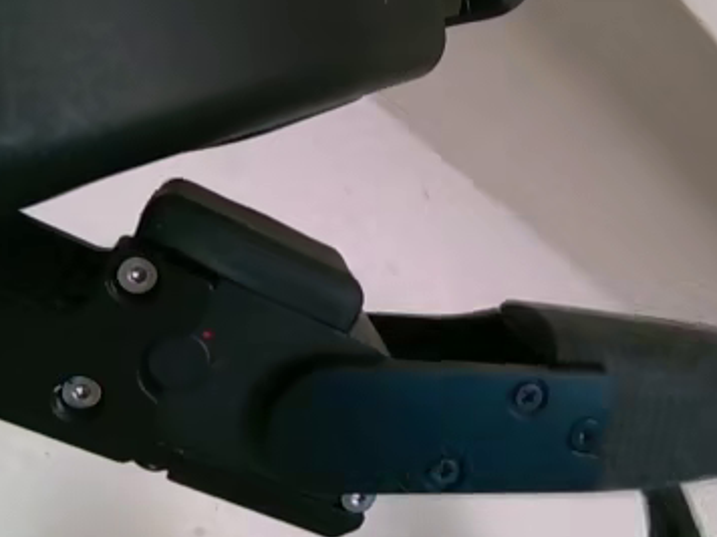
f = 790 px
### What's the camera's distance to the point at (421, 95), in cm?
59.9cm

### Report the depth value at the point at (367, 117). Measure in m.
0.567m

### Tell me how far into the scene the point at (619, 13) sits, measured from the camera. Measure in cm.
56.7cm

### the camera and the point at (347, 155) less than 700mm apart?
yes

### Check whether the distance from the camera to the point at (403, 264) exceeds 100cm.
no

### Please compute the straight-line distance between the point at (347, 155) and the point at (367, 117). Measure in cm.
5.2cm

